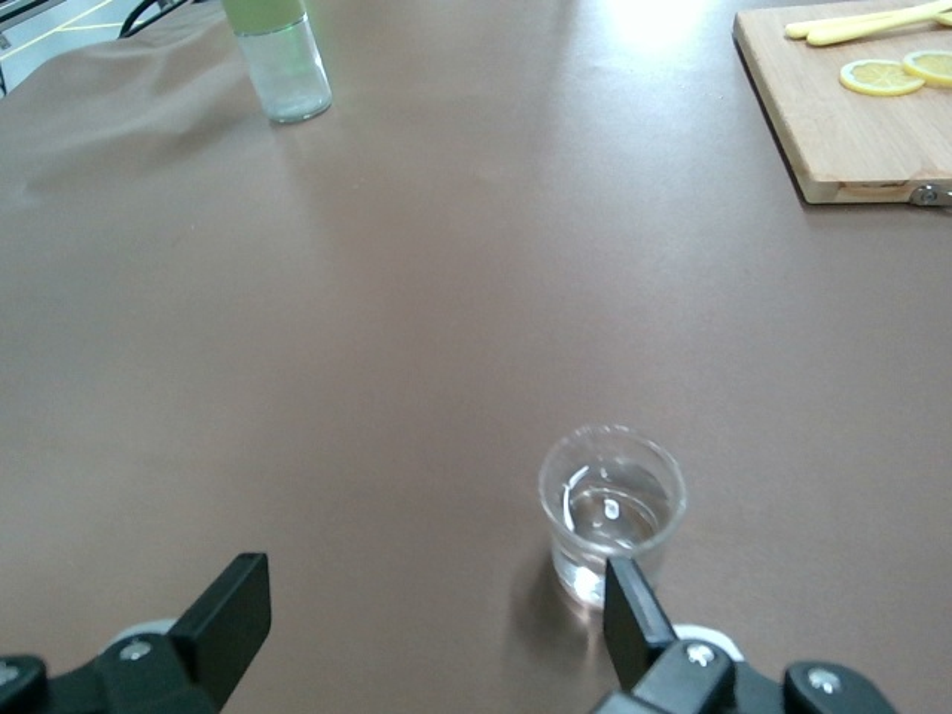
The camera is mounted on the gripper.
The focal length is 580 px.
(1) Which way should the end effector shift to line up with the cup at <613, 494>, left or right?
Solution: right
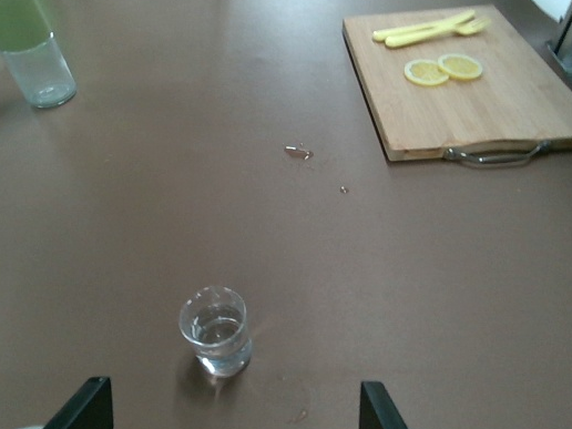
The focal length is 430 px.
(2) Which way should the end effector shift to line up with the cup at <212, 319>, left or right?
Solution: left
